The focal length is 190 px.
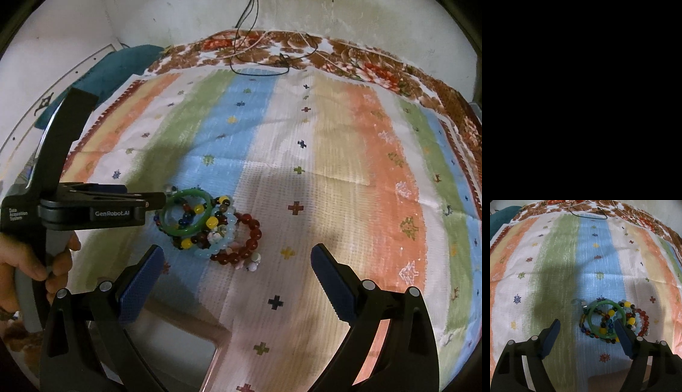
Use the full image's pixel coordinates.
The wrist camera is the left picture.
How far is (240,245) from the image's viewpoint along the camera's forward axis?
21.2 centimetres

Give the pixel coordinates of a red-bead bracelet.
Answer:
(250, 241)

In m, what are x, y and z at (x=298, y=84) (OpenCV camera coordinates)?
(0.145, -0.285, 0.391)

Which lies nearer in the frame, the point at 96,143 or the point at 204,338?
the point at 204,338

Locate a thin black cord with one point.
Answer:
(259, 71)

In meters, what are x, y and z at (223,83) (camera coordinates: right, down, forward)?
(-0.045, -0.305, 0.433)

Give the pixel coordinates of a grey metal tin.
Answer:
(180, 355)

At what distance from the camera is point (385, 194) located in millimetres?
216

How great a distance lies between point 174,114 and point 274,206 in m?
0.318

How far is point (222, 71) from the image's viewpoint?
486mm

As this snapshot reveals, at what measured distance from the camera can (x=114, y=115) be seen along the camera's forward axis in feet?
1.500

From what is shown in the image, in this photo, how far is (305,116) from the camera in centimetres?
31.9

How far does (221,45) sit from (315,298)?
90.1 cm

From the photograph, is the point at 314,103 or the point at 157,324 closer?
the point at 157,324

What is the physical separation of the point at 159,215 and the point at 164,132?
20.2cm

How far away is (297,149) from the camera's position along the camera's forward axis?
0.904 feet

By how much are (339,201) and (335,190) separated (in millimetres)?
19

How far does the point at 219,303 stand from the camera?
0.588ft

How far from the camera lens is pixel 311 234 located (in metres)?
0.205
